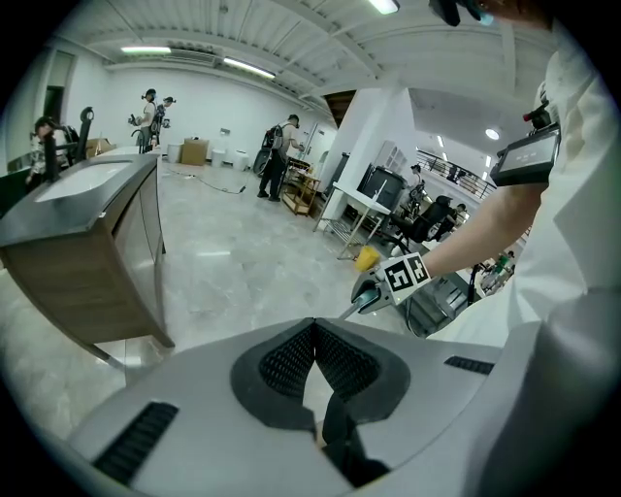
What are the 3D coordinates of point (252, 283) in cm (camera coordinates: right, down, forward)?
(-44.8, 28.9, 105.0)

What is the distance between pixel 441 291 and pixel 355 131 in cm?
281.6

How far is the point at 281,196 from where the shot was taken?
9.632ft

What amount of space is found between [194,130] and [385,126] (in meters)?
4.481

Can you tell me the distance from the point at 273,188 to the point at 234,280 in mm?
1914

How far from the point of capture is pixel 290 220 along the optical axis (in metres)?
2.203

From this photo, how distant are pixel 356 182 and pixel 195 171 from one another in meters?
3.325

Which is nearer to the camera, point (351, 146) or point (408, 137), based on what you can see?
point (351, 146)

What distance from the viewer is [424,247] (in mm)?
1117

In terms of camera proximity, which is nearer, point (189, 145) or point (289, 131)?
point (289, 131)

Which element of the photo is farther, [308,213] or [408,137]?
[408,137]

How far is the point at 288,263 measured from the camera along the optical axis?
140.4 cm

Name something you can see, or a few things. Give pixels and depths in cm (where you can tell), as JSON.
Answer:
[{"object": "cabinet", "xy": [88, 253]}, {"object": "floor", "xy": [243, 276], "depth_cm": 106.9}]

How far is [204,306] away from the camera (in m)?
0.752

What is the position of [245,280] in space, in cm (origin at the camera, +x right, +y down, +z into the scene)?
(-51.0, 26.0, 104.7)

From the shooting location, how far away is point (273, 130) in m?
1.883

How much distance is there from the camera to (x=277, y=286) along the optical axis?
1122 mm

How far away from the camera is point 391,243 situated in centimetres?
225.8
